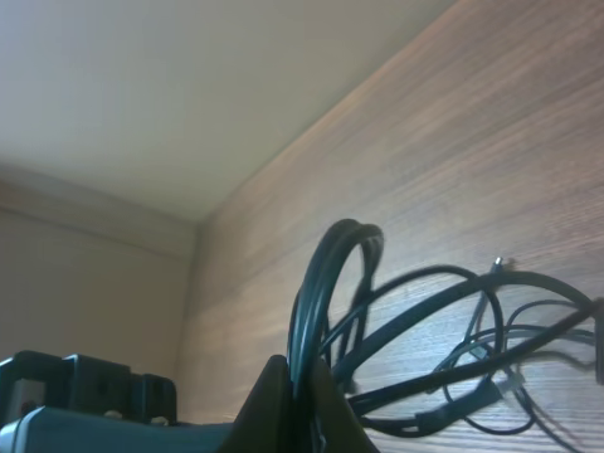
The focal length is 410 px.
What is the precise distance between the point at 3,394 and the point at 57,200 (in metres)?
1.009

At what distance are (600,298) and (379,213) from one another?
284mm

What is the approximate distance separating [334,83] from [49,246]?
765 millimetres

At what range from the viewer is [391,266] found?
1.678 feet

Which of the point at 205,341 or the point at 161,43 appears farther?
the point at 205,341

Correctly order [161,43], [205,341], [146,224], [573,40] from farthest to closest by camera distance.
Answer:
1. [146,224]
2. [205,341]
3. [161,43]
4. [573,40]

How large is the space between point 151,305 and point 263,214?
1.338ft

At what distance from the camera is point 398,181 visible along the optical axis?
54.8 centimetres

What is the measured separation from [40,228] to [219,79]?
0.606 meters

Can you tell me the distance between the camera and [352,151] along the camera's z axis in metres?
0.654

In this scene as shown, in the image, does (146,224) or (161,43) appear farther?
(146,224)

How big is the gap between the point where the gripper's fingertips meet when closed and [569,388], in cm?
32.0

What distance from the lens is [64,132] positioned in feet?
2.774

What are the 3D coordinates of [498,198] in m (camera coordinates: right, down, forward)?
(0.201, -0.029, 0.416)

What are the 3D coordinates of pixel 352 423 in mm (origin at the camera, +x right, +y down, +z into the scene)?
(8, 30, 62)

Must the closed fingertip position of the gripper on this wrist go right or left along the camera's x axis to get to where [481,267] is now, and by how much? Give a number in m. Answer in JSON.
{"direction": "right", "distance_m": 0.181}

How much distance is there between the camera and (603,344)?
12.15 inches

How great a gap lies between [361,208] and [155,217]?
2.307 feet

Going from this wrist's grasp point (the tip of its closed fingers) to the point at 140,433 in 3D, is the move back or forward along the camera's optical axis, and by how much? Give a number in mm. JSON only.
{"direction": "forward", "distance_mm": 22}

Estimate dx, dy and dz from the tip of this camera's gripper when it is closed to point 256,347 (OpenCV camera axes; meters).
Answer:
(-0.081, 0.181, 0.629)

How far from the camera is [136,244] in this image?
1060 mm

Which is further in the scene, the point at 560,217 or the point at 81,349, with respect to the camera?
the point at 81,349

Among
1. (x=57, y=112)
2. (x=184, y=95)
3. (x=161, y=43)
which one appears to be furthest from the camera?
(x=57, y=112)

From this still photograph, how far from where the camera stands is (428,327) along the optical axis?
0.441 m

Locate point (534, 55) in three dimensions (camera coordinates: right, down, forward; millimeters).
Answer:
(246, -181, 430)

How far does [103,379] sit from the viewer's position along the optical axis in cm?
16.5

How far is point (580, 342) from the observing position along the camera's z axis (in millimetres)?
321
